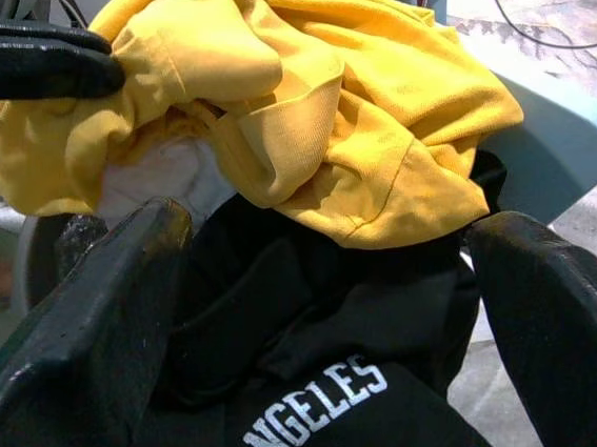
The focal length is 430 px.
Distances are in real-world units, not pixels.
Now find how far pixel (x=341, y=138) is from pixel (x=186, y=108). The distance of pixel (x=186, y=108) from pixel (x=341, y=138) is about 96 mm.
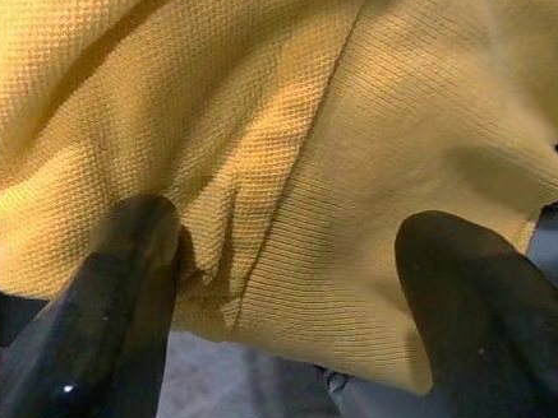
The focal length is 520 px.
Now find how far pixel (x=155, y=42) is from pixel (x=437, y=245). The distance of pixel (x=437, y=245) from pixel (x=155, y=42) is about 60 mm.
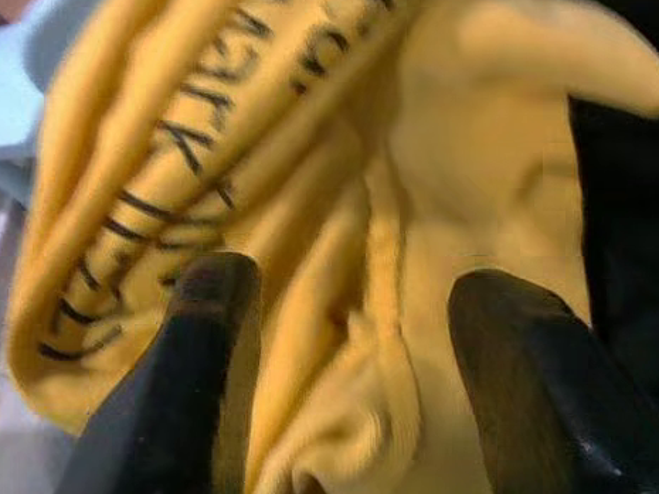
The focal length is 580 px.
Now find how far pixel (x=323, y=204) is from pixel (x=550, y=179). The distance of pixel (x=550, y=179) from pixel (x=323, y=204) is about 71 mm.
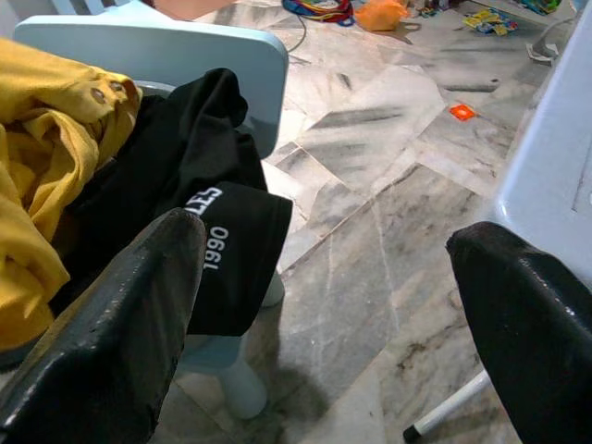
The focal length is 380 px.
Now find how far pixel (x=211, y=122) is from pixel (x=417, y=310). The distance of pixel (x=417, y=310) from pixel (x=211, y=122) is about 710 mm.
